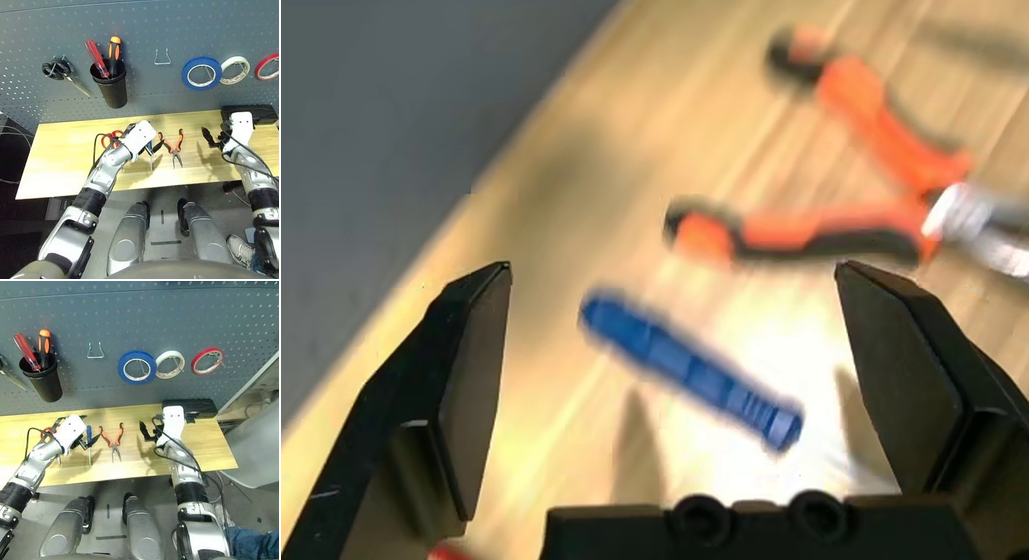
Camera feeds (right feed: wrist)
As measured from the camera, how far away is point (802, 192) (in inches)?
8.63

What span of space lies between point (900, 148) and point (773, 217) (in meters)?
0.05

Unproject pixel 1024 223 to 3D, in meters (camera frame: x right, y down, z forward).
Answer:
(0.123, -0.019, 0.190)

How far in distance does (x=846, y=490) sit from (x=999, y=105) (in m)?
0.15

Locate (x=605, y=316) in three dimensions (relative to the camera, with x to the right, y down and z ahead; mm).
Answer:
(-19, 14, 222)

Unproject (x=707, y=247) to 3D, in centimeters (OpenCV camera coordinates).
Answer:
(2.0, -1.3, 22.3)

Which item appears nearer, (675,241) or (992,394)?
(992,394)

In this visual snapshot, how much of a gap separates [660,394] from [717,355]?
26 millimetres

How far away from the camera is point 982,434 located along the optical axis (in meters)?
0.08

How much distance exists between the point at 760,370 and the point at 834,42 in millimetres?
139

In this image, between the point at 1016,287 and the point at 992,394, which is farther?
the point at 1016,287

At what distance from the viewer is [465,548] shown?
215mm

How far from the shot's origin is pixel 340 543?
0.06 m

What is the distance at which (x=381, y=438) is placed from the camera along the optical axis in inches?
3.03

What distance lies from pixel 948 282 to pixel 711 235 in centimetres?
8.5

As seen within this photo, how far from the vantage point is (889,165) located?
21.1 cm

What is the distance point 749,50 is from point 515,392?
6.78 inches

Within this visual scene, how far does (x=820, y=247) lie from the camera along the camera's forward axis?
0.21 m

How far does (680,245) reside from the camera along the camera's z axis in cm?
22.9

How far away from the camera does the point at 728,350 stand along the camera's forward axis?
0.689 ft
